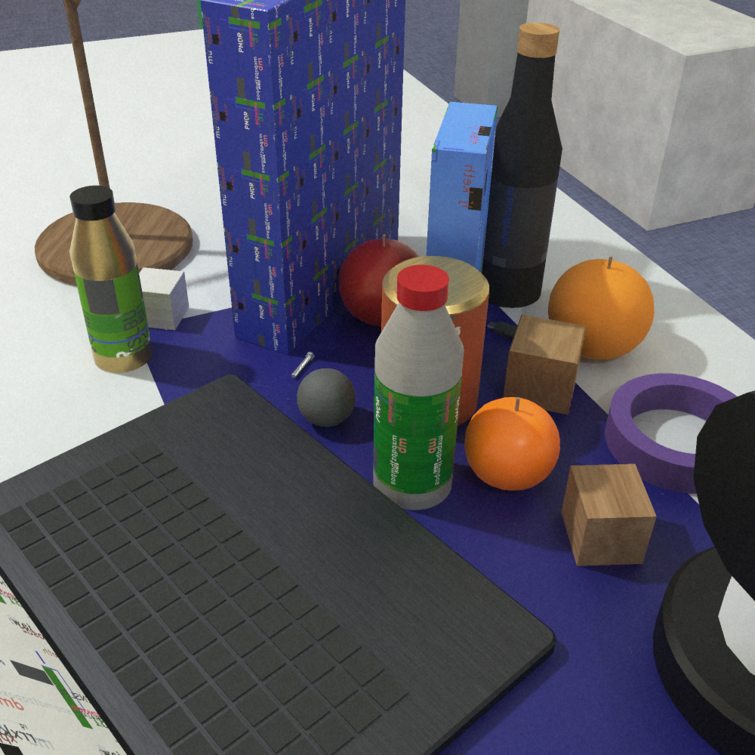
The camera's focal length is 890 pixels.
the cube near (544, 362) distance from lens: 65.2 cm.
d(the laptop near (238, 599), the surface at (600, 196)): 212.4 cm.
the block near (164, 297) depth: 73.6 cm.
